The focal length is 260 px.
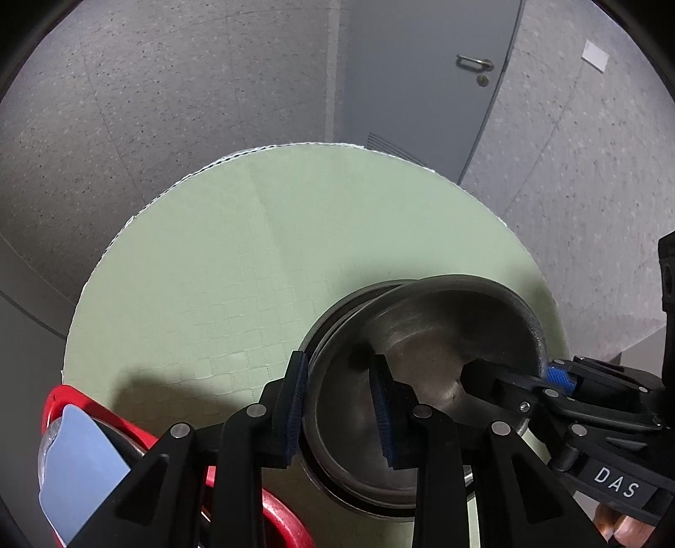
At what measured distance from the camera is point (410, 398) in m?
0.09

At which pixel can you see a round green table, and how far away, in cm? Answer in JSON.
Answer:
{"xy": [236, 253], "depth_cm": 29.0}

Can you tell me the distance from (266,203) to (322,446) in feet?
0.98

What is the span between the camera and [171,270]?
274 mm

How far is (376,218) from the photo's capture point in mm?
320

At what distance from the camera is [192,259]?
0.28 meters

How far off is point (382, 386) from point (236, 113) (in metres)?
1.39

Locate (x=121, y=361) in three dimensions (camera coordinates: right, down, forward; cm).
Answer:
(-25.1, 8.9, 21.9)

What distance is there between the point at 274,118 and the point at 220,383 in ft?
4.64

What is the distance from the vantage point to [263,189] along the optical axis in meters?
0.33

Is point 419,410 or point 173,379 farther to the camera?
point 173,379

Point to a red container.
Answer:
(68, 401)

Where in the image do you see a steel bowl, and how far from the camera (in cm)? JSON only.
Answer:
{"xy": [443, 333], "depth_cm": 13.4}

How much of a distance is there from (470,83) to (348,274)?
1.05m

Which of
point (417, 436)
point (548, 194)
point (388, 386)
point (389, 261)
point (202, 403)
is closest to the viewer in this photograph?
point (417, 436)

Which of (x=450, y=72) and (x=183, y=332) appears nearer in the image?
(x=183, y=332)

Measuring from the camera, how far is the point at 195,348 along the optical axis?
9.56 inches

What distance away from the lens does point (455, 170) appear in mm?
1089

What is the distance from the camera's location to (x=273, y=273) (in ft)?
0.93

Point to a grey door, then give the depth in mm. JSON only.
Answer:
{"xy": [422, 84], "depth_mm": 919}

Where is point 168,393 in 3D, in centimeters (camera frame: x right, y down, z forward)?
(-17.8, 11.4, 21.9)
